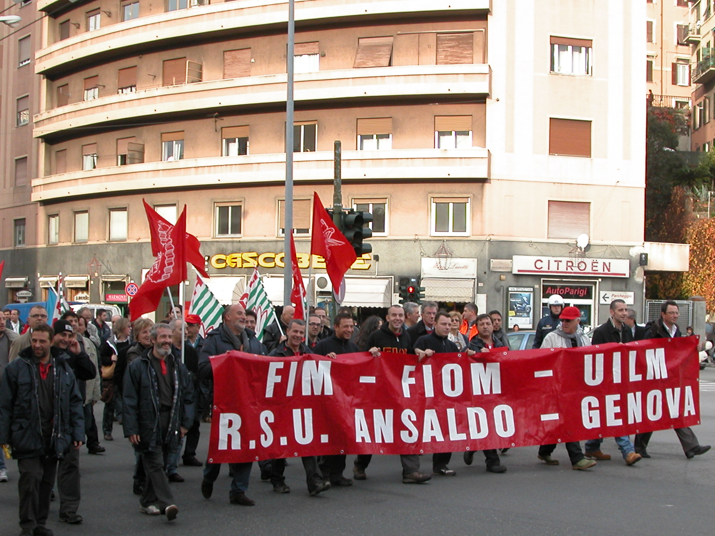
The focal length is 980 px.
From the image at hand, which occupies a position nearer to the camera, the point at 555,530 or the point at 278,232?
the point at 555,530

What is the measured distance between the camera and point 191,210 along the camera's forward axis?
36970 millimetres

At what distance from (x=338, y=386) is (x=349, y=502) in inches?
51.7

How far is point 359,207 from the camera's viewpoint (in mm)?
34170

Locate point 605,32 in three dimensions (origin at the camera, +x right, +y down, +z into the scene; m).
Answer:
(8.66, -8.20, 34.59)

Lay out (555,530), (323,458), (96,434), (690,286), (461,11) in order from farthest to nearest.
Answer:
(690,286)
(461,11)
(96,434)
(323,458)
(555,530)

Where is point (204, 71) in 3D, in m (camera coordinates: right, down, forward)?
(-5.77, -7.41, 37.47)

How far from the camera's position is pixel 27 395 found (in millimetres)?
7399

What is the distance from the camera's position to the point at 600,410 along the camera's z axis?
10.6 meters

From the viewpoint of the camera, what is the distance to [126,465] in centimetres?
1108

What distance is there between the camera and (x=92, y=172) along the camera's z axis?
3952cm

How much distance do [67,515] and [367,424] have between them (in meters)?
3.07

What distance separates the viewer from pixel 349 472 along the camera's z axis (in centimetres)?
1056

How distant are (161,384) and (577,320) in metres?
4.72

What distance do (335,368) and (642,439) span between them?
3.88 m

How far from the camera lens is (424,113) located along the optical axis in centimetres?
3409

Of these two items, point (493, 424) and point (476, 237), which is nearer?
point (493, 424)

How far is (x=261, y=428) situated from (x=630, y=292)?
87.6ft

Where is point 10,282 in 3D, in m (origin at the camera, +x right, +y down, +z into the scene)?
(-15.74, 0.66, 44.60)

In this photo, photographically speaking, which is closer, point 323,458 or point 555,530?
point 555,530

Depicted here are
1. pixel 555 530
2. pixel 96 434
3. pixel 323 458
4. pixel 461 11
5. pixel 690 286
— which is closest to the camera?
pixel 555 530

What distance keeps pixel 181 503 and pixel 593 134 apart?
28.3 metres

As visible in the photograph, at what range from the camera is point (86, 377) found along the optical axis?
8310 millimetres
